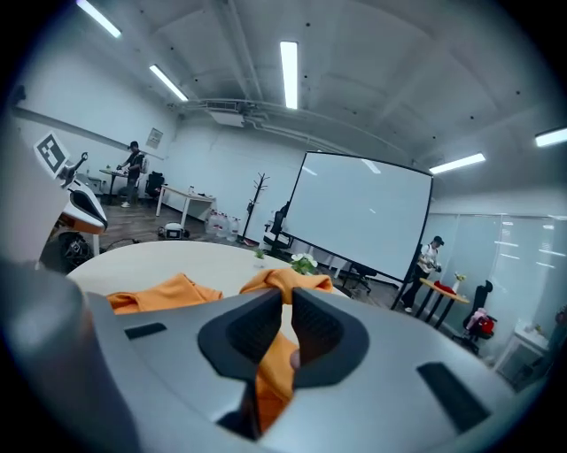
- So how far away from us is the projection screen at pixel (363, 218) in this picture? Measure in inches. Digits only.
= 39.0
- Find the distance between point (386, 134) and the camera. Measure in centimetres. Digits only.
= 247.5
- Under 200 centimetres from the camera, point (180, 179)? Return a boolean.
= false
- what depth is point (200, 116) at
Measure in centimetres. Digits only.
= 327.7
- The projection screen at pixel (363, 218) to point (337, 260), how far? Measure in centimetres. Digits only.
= 251.2
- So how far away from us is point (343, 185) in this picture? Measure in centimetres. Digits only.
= 108.6
